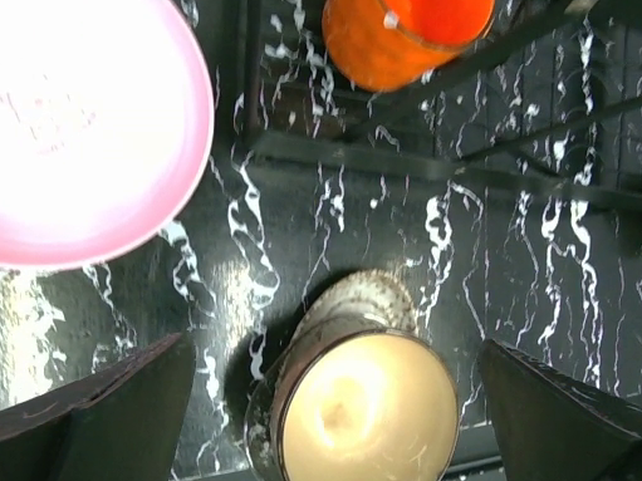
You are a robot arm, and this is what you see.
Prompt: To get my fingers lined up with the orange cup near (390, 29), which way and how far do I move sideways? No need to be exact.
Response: Right by 3 centimeters

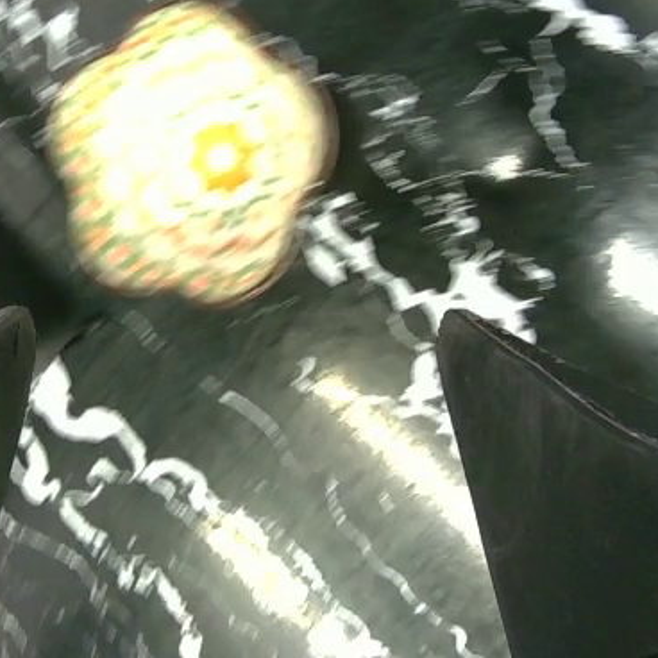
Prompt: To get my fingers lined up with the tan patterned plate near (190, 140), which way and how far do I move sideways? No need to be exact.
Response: Left by 2 centimeters

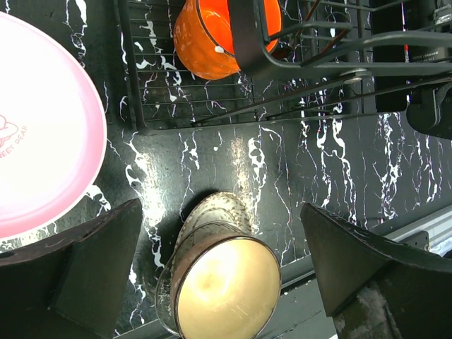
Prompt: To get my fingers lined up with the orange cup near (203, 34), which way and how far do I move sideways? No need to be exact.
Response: Left by 2 centimeters

